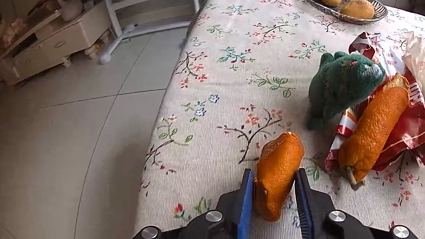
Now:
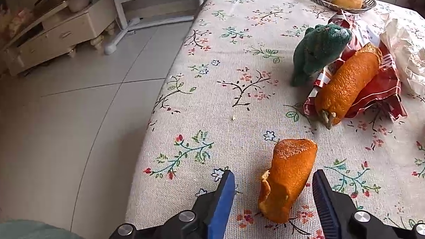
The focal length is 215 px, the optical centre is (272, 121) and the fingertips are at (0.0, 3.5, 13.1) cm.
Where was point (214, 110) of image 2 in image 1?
[217, 169]
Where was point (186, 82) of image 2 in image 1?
[180, 128]
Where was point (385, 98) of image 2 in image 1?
[416, 147]
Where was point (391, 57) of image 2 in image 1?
[418, 88]
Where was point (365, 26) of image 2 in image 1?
[388, 48]
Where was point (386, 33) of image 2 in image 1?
[411, 56]
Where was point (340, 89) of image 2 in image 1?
[369, 142]
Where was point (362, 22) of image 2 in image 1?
[385, 43]
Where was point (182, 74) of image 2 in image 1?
[175, 116]
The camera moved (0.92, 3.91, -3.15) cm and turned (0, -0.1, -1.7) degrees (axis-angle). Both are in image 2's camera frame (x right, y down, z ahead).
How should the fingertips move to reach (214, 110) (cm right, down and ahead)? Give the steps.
Same point in image 1: (217, 169)
Lens distortion: small
Without the rotation = (217, 169) rotated by (0, 0.1, 1.7) degrees = (216, 167)
Shift in y = 167 − 110 = 57 px
Pixels from centre = 167 − 121 = 46 px
Depth = (focal length × move down − pixels from centre × move ahead) ÷ shift = (215 × 3.91 − 46 × (-3.15)) ÷ 57 = (840.65 − (-144.9)) ÷ 57 = 985.55 ÷ 57 = 17.3 cm
Right of the camera = (x − centre x) × depth ÷ focal length = (214 − 272) × 17.3 ÷ 215 = -4.7 cm
Down from the camera = (y − centre y) × depth ÷ focal length = (110 − 121) × 17.3 ÷ 215 = -0.9 cm
From the fingertips = (right, down, depth) − fingertips = (-4.7, -0.9, 17.3) − (0.0, 3.5, 13.1) = (-4.7, -4.4, 4.2) cm
Between the fingers? no
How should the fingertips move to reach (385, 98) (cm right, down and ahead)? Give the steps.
Same point in image 1: (416, 147)
Lens distortion: too large to triangulate
Estimated depth ≈ 15.6 cm
Right of the camera ≈ 9.1 cm
Down from the camera ≈ -1.8 cm
From the fingertips = (right, down, depth) − fingertips = (9.1, -1.8, 15.6) − (0.0, 3.5, 13.1) = (9.1, -5.3, 2.5) cm
Between the fingers? no
